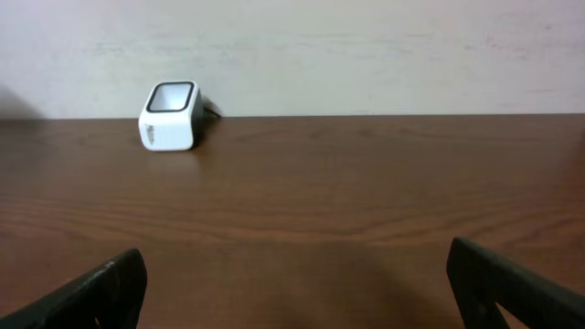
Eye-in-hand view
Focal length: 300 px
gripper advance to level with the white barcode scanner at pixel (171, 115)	39.2 cm
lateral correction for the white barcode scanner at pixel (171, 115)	left
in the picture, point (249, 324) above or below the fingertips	below
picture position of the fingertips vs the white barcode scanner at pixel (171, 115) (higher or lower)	lower
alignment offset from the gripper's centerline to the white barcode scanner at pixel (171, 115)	19.3 cm left; 5.7 cm down
